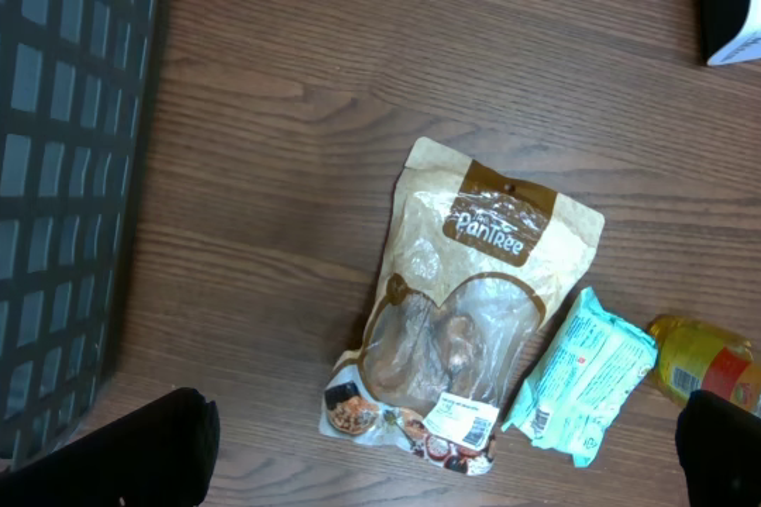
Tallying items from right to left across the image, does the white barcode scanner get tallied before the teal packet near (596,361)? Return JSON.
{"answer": "yes"}
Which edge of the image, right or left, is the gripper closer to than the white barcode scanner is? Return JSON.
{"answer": "left"}
